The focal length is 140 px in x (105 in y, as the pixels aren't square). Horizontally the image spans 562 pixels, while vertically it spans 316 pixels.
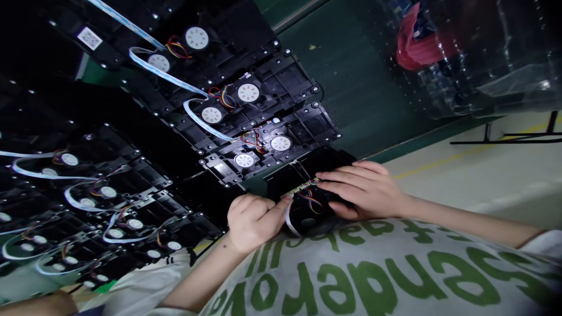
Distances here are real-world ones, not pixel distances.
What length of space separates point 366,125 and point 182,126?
362mm

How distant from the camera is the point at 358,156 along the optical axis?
0.34m

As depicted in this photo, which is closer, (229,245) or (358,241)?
(358,241)

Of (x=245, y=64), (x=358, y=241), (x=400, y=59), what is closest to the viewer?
(x=358, y=241)

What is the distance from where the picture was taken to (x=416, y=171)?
1.10 m

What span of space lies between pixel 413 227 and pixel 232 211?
19.6 cm

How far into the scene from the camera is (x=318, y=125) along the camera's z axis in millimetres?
189

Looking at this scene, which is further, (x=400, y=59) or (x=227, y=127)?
(x=400, y=59)

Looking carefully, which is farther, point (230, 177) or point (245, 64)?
point (230, 177)

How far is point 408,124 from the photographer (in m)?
0.32

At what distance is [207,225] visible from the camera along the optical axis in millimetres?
257

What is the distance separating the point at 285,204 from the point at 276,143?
11.2 cm

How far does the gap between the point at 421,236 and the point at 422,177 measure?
139.2 cm

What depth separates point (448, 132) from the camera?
12.39 inches

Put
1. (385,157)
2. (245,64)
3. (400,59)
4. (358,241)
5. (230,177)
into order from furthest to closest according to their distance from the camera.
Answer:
(385,157)
(400,59)
(230,177)
(245,64)
(358,241)

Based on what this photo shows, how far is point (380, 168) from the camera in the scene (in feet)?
0.58

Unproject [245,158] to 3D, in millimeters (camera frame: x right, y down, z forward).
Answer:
(-53, 2, 179)

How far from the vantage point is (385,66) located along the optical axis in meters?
0.28

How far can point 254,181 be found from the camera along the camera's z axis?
0.40 metres

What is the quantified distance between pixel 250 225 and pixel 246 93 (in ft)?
0.65

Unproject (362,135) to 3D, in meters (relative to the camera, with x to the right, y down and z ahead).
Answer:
(0.181, -0.070, 0.332)

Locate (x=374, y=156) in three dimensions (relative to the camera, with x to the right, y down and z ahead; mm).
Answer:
(214, -3, 339)

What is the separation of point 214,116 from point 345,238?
8.65 inches
